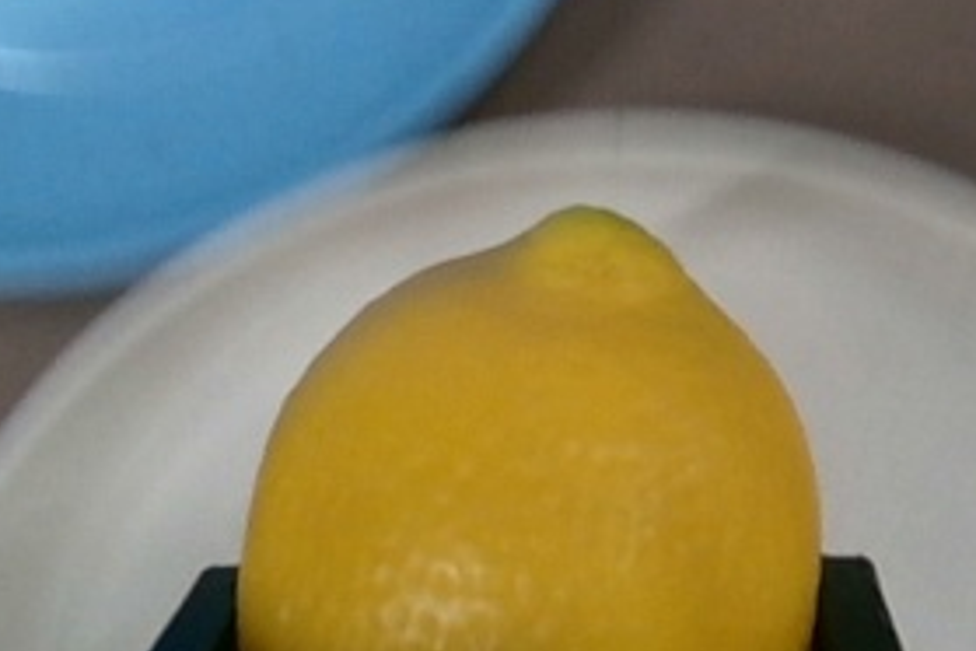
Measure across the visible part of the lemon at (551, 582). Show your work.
Real size ~ 5.5 cm
Endpoints: (239, 582), (813, 582)
Size in the image = 813 - 239 = 574 px
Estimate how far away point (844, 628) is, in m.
0.14
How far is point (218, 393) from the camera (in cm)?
20.2
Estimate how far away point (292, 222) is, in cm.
19.1
